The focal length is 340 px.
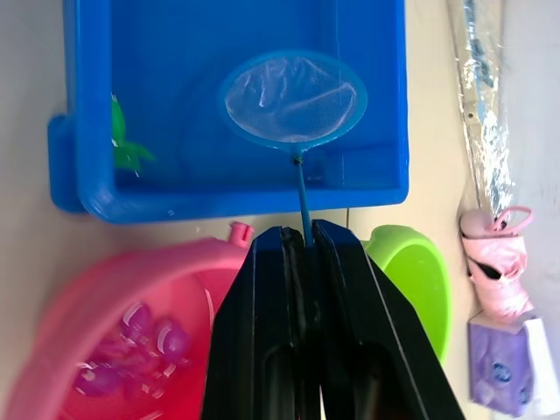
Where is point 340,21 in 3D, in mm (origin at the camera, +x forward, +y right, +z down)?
(250, 45, -137)

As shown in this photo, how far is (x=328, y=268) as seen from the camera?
6.9 cm

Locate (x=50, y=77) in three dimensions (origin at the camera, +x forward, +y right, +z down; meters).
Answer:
(0.152, -0.103, -0.058)

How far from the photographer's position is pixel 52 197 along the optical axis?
6.08 inches

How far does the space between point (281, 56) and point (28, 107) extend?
0.124 meters

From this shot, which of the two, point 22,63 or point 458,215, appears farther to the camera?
point 458,215

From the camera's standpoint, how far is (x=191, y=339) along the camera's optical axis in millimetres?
196

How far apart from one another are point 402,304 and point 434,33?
45.7cm

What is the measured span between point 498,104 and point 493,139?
2.49 inches

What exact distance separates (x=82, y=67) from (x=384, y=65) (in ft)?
0.616

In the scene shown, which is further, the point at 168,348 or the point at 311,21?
the point at 311,21

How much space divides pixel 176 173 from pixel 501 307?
49.9cm

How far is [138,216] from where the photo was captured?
0.407 feet

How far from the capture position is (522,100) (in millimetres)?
546

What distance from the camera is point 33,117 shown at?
0.148 meters

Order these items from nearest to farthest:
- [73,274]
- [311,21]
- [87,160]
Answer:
[87,160], [73,274], [311,21]

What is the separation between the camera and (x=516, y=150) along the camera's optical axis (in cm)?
56.6

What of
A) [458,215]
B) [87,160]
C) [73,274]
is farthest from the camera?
[458,215]

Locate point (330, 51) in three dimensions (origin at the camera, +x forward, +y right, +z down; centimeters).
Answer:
(25.7, 3.8, -11.7)

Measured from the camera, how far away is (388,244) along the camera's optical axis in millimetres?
222

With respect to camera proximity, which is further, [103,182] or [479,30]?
[479,30]

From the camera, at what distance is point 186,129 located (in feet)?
0.630

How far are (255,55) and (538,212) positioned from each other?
56.2 centimetres
